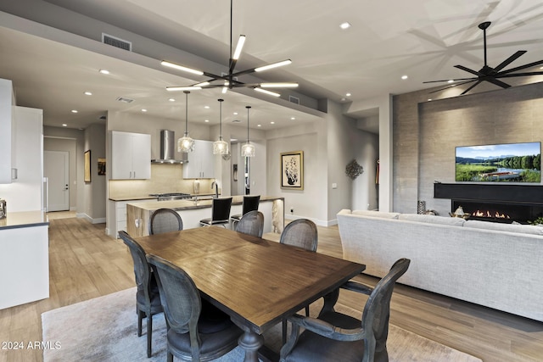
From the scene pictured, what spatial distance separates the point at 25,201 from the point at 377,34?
5.70 m

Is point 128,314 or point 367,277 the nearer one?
point 128,314

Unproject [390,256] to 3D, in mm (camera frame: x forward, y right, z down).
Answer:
(3199, 1465, 928)

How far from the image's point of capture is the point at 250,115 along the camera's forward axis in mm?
6602

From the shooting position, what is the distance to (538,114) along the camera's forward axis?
199 inches

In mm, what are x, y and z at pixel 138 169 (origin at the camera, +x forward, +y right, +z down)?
(6297, -3211, -267)

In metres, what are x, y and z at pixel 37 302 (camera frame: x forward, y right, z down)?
(2.88, -2.59, 1.34)

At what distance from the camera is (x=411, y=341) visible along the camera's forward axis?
2186mm

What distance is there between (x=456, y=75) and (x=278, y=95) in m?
4.00

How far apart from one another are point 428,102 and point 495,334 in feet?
18.1

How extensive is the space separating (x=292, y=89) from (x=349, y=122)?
2388 mm

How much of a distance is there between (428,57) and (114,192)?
23.4 ft

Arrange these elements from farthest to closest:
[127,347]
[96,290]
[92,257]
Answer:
[92,257] > [96,290] > [127,347]

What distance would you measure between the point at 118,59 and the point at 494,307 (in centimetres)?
516

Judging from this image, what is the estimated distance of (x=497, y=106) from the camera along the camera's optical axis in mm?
5496

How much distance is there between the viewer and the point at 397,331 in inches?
91.3

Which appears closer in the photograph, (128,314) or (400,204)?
(128,314)

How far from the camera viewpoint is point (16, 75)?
3900mm

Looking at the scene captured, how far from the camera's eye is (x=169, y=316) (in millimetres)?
1528

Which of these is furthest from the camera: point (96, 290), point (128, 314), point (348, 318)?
point (96, 290)

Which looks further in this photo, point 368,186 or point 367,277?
point 368,186

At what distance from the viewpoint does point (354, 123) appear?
26.6ft

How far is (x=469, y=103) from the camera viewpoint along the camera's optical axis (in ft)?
19.1
